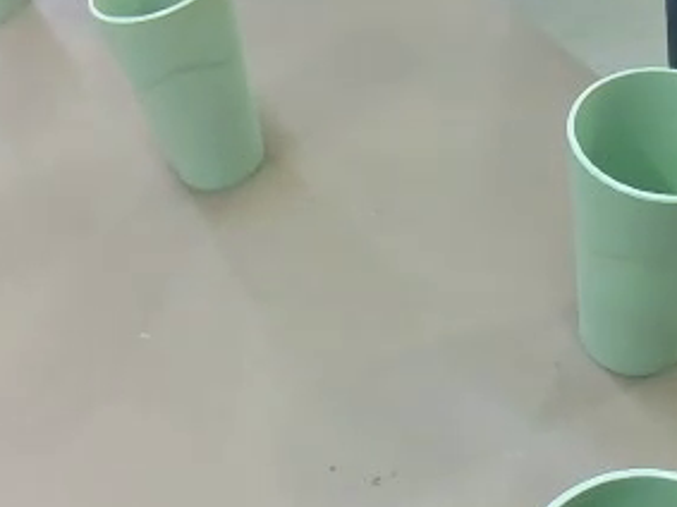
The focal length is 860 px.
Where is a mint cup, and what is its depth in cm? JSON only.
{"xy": [175, 15], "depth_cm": 47.5}
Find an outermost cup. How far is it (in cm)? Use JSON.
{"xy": [663, 139], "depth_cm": 42.1}
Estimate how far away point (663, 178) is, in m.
0.437
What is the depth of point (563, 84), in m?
0.641
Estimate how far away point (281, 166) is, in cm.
61.5
